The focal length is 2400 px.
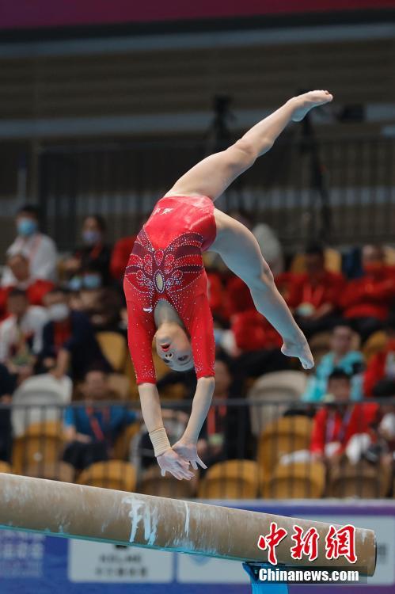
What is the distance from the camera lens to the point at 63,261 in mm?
22359

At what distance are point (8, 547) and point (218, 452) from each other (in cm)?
170

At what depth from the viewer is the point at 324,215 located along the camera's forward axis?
69.8 ft

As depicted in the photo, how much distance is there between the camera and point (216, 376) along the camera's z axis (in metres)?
16.7

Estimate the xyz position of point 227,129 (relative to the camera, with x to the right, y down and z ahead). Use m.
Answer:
(0.28, -1.56, 22.41)

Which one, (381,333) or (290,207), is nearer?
(381,333)

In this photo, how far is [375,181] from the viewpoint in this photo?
21828 mm

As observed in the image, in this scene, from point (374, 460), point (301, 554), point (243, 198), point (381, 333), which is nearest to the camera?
point (301, 554)

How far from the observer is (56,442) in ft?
54.9

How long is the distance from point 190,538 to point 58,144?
1643cm

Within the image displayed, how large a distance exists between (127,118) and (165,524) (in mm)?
16358

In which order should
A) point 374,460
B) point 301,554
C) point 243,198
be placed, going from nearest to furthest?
point 301,554
point 374,460
point 243,198

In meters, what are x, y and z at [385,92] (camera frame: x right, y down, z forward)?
(1.84, -2.00, 23.50)

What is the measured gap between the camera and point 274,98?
24.0 m

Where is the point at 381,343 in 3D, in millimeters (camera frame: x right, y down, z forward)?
(1384, 349, 18109)

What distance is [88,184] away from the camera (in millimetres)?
23359

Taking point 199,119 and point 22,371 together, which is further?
point 199,119

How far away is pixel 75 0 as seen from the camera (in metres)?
20.8

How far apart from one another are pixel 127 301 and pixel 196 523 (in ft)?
4.12

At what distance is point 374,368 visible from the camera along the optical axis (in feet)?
56.5

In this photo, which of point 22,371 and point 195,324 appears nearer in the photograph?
point 195,324

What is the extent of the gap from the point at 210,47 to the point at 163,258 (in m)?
14.9

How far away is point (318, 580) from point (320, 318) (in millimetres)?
9480
